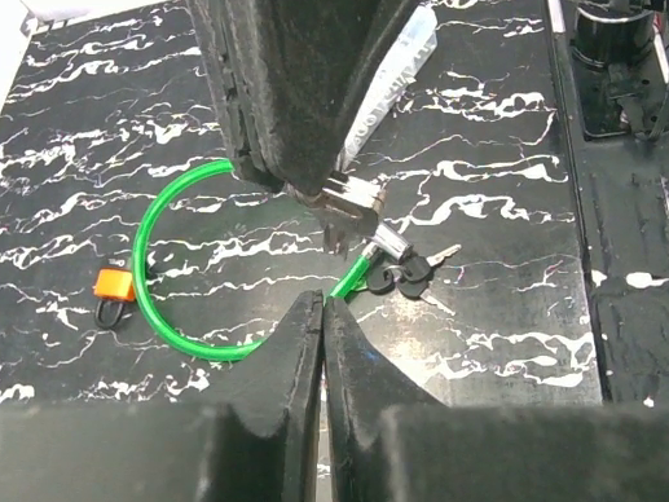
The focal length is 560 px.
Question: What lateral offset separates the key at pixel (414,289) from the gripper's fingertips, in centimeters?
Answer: 7.1 right

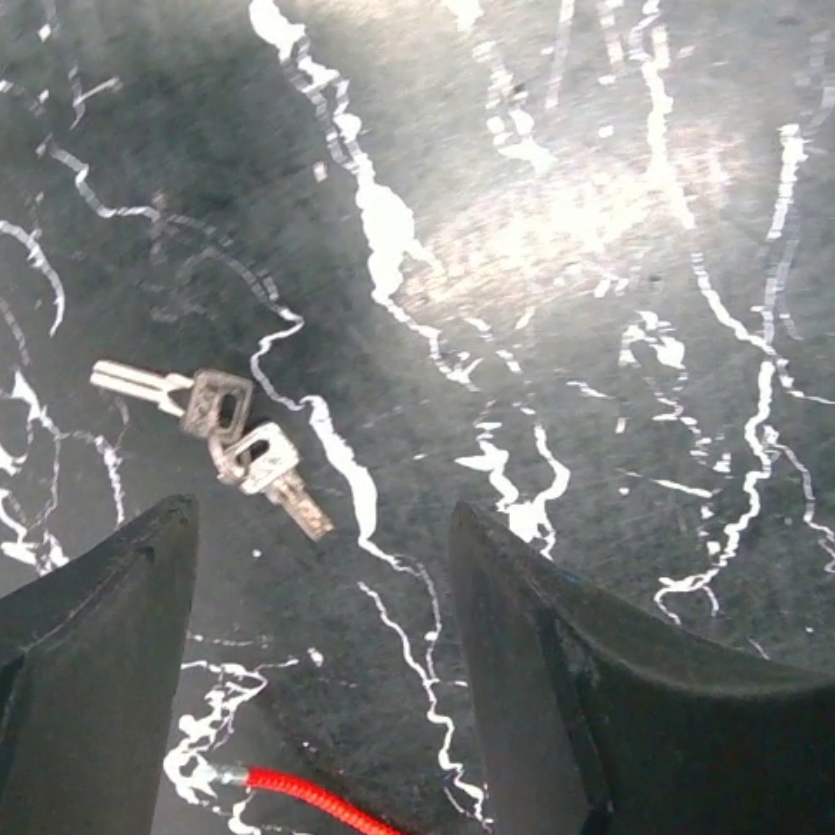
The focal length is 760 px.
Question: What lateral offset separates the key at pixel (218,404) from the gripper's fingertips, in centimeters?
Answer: 2.7 left

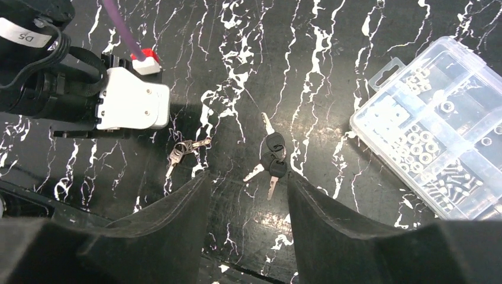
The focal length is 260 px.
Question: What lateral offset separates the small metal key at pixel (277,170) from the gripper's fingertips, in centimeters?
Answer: 3.7 right

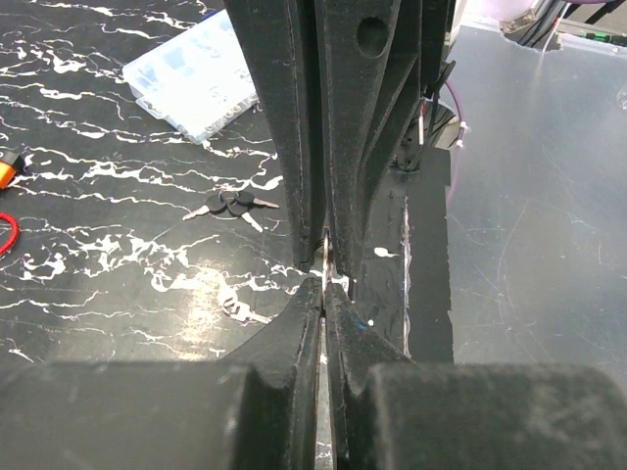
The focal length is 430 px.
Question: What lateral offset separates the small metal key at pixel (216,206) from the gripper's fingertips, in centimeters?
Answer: 13.2 left

